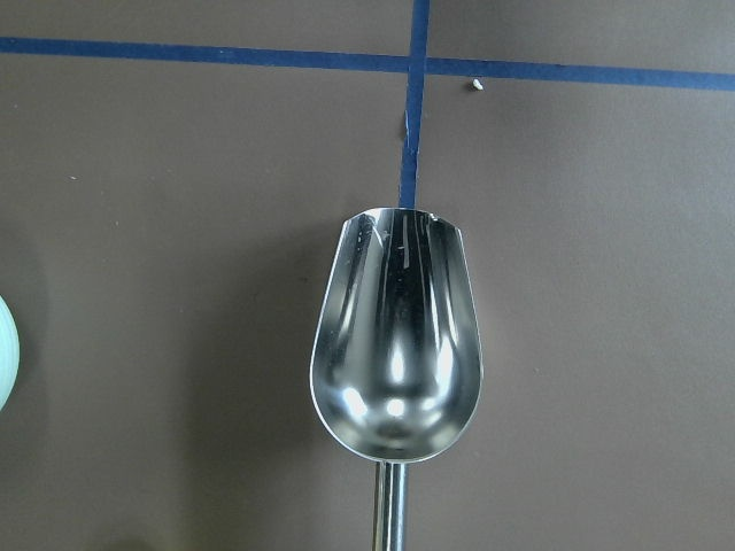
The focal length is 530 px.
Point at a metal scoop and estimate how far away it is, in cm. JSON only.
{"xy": [396, 364], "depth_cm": 30.7}
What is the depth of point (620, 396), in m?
0.334
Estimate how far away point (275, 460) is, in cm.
34.3
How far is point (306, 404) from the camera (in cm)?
34.1
